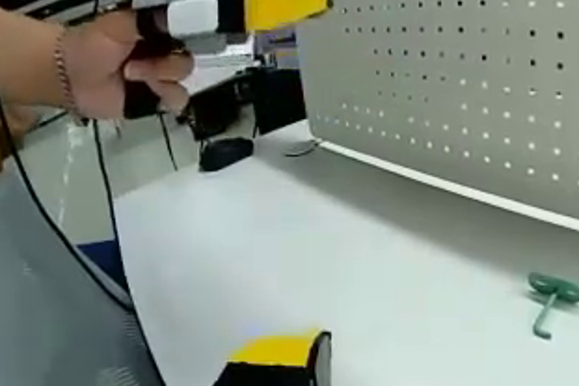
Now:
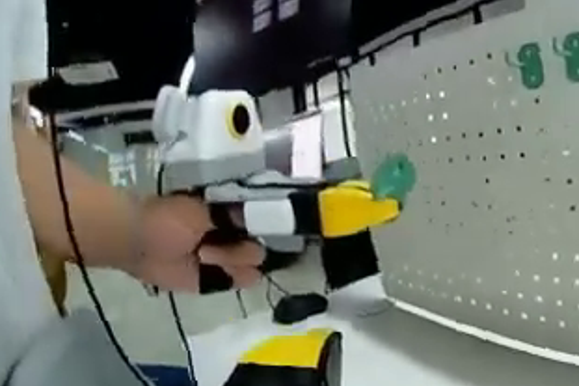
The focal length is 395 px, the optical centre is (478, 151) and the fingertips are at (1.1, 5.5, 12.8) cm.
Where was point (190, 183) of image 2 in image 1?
out of view
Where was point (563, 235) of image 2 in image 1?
[497, 78]
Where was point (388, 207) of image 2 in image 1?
[316, 1]
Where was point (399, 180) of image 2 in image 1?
out of view
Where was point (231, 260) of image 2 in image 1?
[157, 74]
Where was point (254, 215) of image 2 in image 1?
[177, 14]
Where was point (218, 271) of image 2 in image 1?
[144, 88]
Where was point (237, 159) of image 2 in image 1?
out of view
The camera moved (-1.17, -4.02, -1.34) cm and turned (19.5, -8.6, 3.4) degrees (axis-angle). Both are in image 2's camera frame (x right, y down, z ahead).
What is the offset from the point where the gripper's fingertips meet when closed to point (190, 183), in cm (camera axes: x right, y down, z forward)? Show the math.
In image 1: out of view, so can't triangulate
Depth ~ 21.5 cm
Right of the camera ~ -19.6 cm
Down from the camera ~ 2.2 cm
From the fingertips = (right, down, depth) - fingertips = (-19.6, 2.2, 21.5) - (1.1, 5.5, 12.8) = (-20.7, -3.3, 8.7) cm
Between the fingers? no
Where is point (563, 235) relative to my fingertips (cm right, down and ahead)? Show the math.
In image 1: (497, 78)
Lens distortion: too large to triangulate
Depth ~ 37.2 cm
Right of the camera ~ 8.2 cm
Down from the camera ~ 8.2 cm
From the fingertips = (right, down, depth) - fingertips = (8.2, 8.2, 37.2) - (1.1, 5.5, 12.8) = (7.1, 2.7, 24.4) cm
Between the fingers? no
